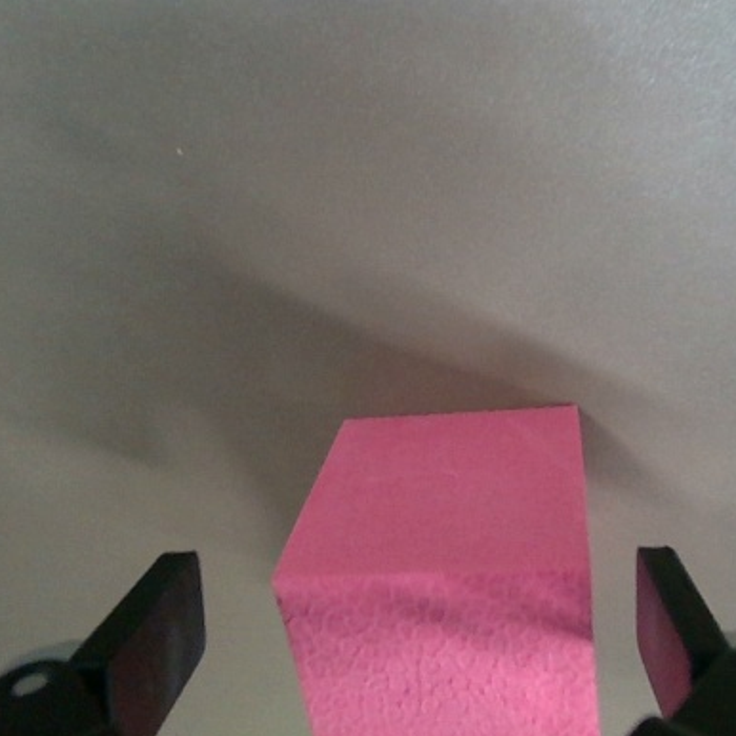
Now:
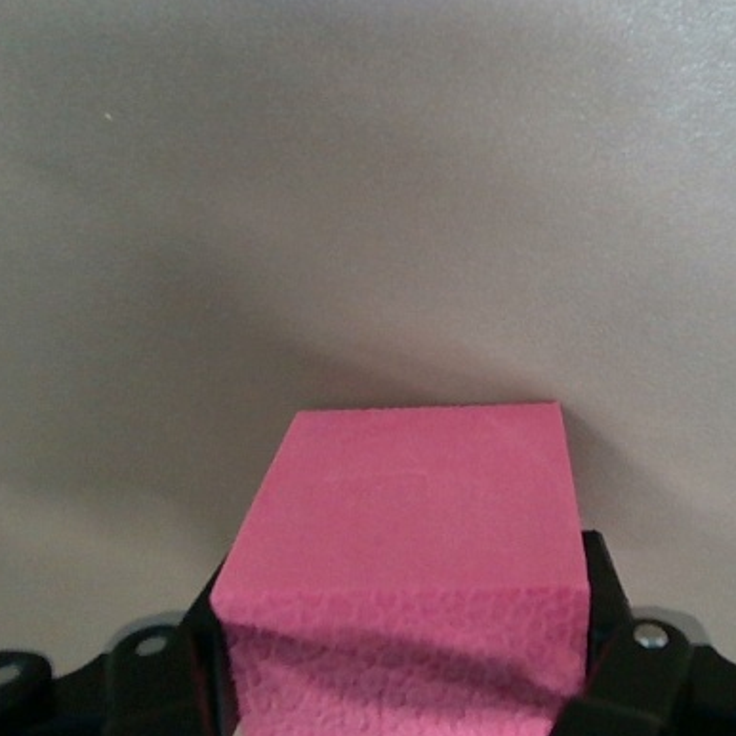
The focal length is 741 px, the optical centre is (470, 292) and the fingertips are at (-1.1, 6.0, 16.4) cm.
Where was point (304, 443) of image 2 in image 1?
[349, 448]
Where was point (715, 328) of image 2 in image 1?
[718, 322]
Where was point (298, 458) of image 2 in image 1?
[344, 462]
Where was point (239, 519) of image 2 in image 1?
[291, 510]
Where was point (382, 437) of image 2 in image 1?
[418, 442]
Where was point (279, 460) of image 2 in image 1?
[328, 464]
